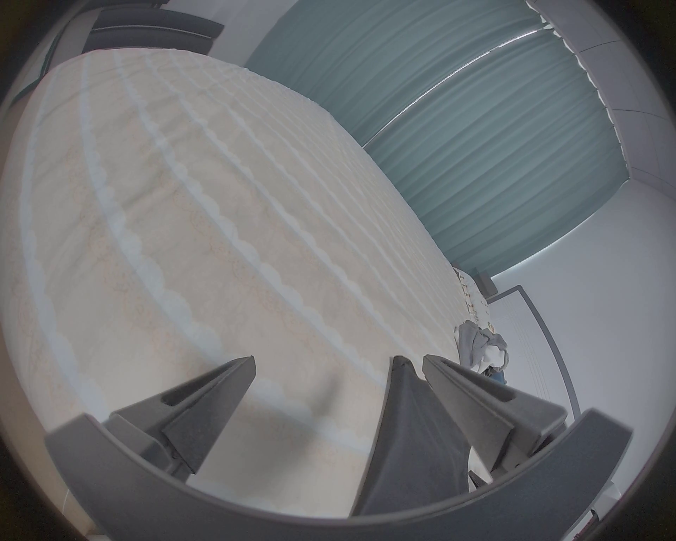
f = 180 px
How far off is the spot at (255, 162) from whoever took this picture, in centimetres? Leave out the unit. 21.7
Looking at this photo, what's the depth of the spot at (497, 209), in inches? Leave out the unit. 47.3
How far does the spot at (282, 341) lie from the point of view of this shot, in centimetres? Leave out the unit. 13.7
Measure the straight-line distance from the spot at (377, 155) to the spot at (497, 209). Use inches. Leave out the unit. 44.3
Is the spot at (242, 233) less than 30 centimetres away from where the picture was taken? Yes
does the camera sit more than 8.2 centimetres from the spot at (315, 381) Yes
